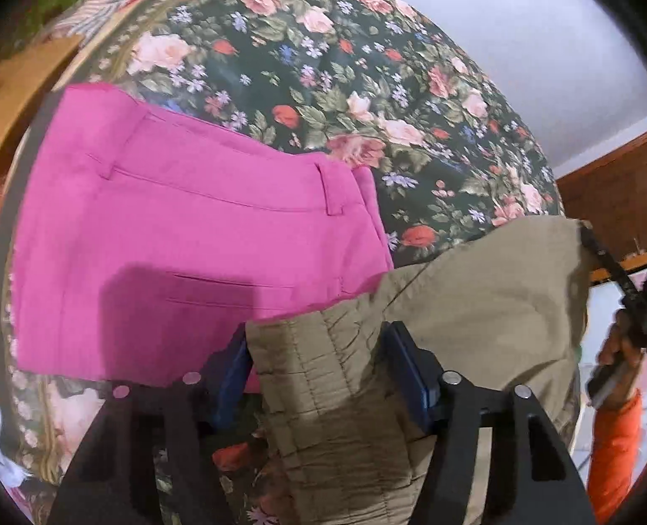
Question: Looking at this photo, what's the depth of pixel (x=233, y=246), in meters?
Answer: That's 0.145 m.

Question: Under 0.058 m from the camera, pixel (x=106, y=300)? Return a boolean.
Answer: False

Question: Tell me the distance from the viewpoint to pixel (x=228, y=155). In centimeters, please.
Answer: The camera is 15.3 cm from pixel (x=228, y=155).

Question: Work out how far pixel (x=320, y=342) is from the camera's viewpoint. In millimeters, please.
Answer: Looks like 102 mm.

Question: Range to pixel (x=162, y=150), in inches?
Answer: Maybe 4.7 in.

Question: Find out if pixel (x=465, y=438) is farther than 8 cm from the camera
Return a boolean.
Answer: False

